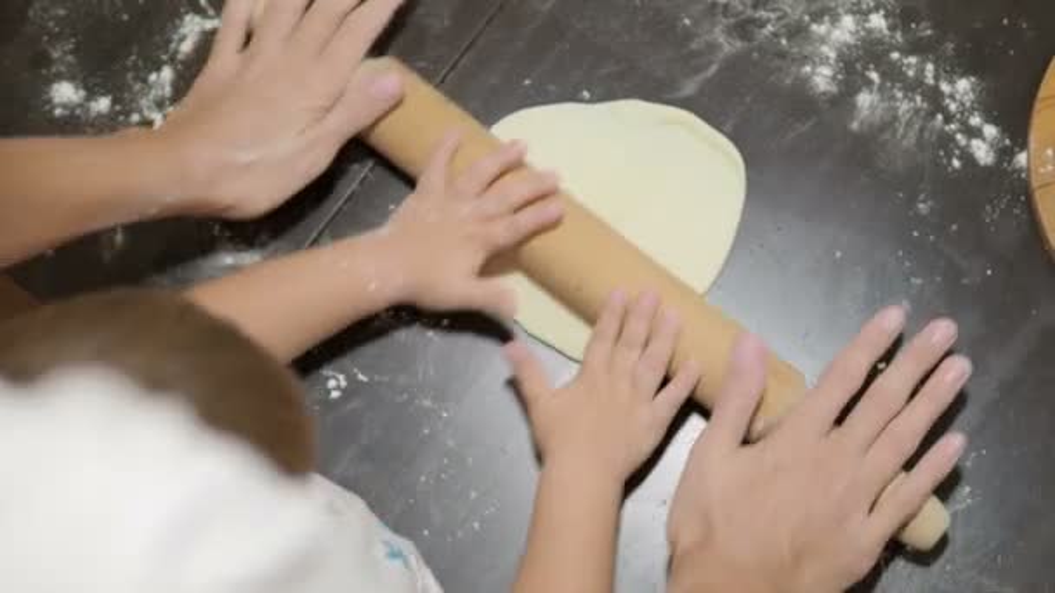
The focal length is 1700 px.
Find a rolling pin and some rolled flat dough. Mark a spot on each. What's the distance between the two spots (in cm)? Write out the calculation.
Rolling pin: at (587, 266), depth ~ 87.8 cm
Rolled flat dough: at (634, 193), depth ~ 92.4 cm
Offset across the image ~ 4.9 cm
Depth offset = 92.4 - 87.8 = 4.6 cm
Total distance = sqrt(offset across the image**2 + depth offset**2) = sqrt(4.9**2 + 4.6**2) = 6.7 cm
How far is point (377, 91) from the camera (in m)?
0.914
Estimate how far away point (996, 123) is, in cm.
93.9
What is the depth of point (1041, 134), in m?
0.912
